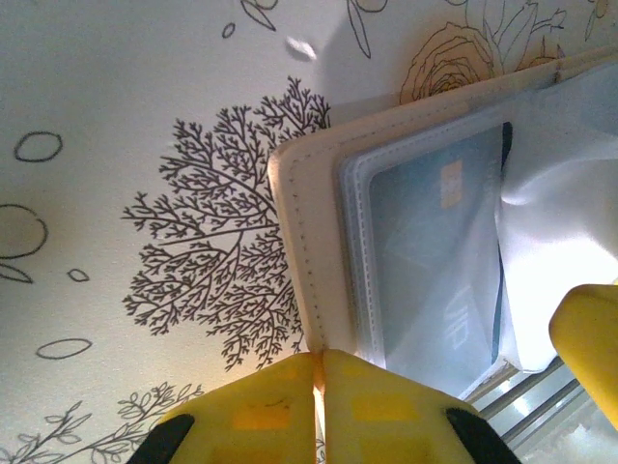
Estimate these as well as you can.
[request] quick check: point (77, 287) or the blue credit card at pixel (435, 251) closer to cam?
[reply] point (77, 287)
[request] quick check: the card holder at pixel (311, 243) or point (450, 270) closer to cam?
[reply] card holder at pixel (311, 243)
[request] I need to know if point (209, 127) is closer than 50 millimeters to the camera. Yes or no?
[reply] No
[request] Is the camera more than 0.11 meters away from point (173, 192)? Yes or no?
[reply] No
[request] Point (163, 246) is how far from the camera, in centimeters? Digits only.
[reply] 7.0
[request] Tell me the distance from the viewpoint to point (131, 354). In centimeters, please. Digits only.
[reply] 7.3
